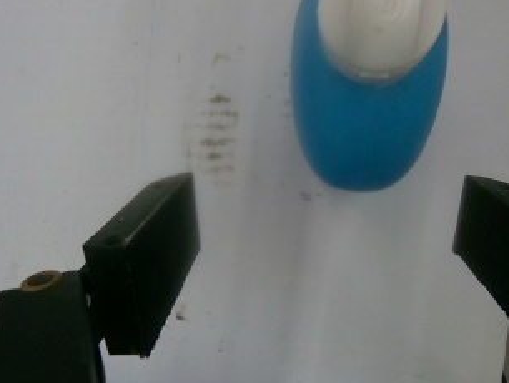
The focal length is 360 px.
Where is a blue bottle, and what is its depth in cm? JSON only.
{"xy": [368, 77], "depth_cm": 10.0}
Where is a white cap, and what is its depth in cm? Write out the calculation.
Pixel: (380, 19)
Endpoints: (321, 33), (438, 33)
Apparent size = 438 - 321 = 117 px
Actual size ≈ 2.9 cm
Depth = focal length * actual size / apparent size = 360 * 2.9 / 117 = 8.9 cm
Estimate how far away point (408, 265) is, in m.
0.276
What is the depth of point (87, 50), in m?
0.298
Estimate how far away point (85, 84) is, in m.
0.299
